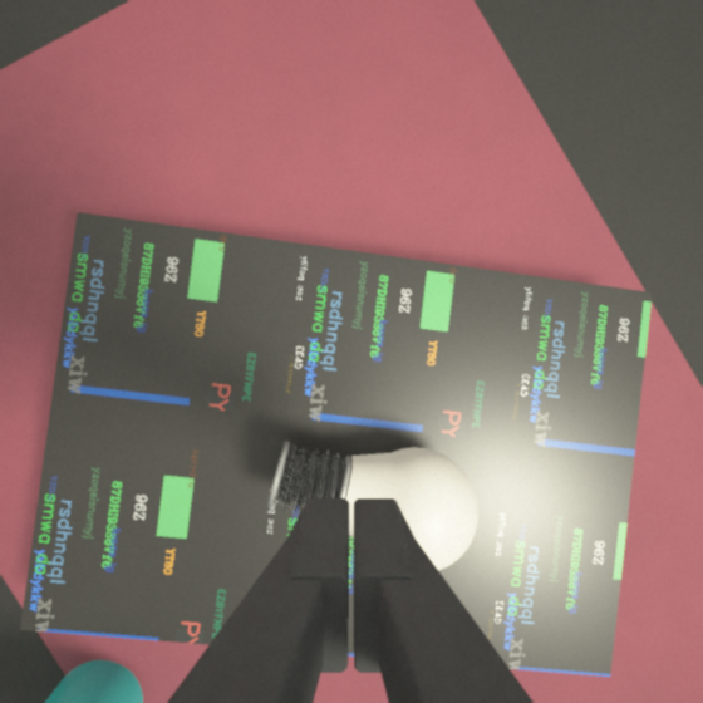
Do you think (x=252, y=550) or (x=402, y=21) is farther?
(x=402, y=21)

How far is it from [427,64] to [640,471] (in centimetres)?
22.8

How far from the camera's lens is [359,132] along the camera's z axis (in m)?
0.254

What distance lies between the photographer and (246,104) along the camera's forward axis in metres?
0.250

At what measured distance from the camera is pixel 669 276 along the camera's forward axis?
266 mm

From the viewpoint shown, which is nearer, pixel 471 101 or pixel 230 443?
pixel 230 443

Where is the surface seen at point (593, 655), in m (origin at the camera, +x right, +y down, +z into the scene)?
(0.104, 0.132, 0.226)

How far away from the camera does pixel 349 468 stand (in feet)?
0.619

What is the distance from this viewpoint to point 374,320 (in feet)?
0.725

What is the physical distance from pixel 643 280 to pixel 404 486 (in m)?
0.175

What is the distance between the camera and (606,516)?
22.8cm

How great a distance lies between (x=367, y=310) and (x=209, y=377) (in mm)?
71

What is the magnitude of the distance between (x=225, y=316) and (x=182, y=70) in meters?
0.126

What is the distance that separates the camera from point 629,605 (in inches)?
10.29

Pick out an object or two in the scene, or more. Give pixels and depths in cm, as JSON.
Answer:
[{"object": "book", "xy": [333, 374], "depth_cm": 21.9}, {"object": "bulb", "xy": [398, 476], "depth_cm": 18.4}]

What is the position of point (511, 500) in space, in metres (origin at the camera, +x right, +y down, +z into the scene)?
(0.069, 0.064, 0.225)

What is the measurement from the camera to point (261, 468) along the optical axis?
0.710ft

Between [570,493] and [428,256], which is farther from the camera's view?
[428,256]
